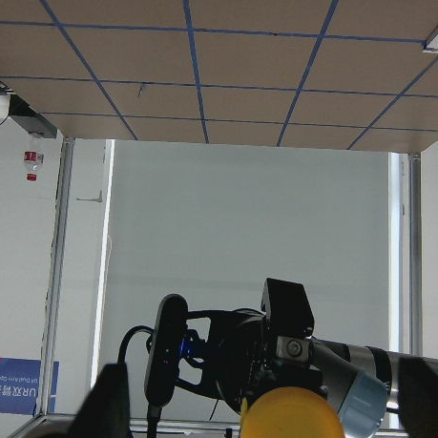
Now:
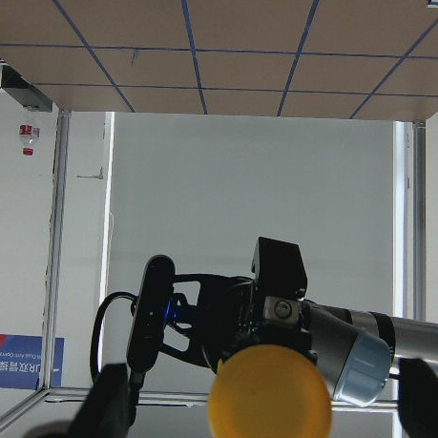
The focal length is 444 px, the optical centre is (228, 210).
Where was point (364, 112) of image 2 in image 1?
[361, 143]
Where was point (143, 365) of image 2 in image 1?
[160, 401]
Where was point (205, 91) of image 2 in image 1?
[208, 122]
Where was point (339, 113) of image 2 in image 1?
[336, 144]
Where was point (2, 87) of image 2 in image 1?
[9, 115]
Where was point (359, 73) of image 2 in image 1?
[357, 108]
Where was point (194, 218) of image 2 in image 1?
[191, 242]
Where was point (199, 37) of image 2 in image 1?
[205, 74]
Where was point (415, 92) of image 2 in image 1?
[410, 126]
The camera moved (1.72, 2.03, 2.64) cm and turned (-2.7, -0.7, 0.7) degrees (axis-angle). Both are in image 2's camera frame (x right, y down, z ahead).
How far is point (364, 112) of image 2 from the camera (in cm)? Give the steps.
In image 1: (361, 143)
Lens distortion: small
Corrected for the turn = (361, 143) rotated by (2.7, 0.7, -0.7) degrees = (367, 119)
Disparity in y = 119 − 112 = 7 px, too small to triangulate
Depth by eye ≈ 139.9 cm
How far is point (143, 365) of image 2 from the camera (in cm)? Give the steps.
In image 1: (160, 401)
Lens distortion: small
Corrected for the turn = (160, 401) rotated by (2.7, 0.7, -0.7) degrees = (169, 377)
Disparity in x = 169 − 143 = 26 px
Pixels from centre = 169 − 228 = -59 px
Depth = (focal length × move right − pixels from centre × move ahead) ÷ disparity = (444 × 1.72 − (-59) × 2.64) ÷ 26 = (763.68 − (-155.76)) ÷ 26 = 919.44 ÷ 26 = 35.4 cm
